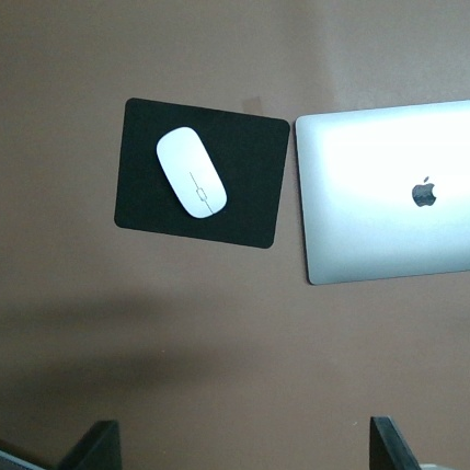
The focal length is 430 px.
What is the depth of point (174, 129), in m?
0.524
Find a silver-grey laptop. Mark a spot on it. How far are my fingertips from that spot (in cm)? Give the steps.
Where the fingertips would meet: pixel (247, 428), depth ~ 16.4 cm
Silver-grey laptop: pixel (430, 188), depth ~ 53.0 cm
Ahead = object depth - fingertip depth = 53.0 - 16.4 = 36.6 cm
Right of the fingertips ~ 20.6 cm
Down from the fingertips ~ -16.1 cm
Straight-line distance = sqrt(ahead**2 + right**2 + down**2) = sqrt(36.6**2 + 20.6**2 + (-16.1)**2) = 45.0 cm
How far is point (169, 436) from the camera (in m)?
0.583
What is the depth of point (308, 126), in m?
0.519
